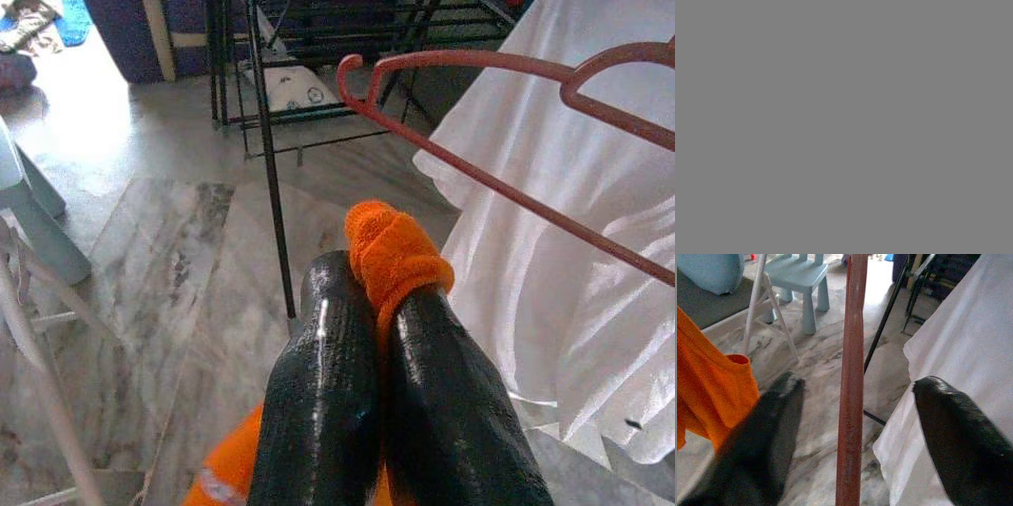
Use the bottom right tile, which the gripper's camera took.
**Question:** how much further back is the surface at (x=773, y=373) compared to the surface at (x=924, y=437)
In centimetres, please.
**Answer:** around 86.9 centimeters

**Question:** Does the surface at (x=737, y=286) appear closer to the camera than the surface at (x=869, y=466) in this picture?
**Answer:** yes

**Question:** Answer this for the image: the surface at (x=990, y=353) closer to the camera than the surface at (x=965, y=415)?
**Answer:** no

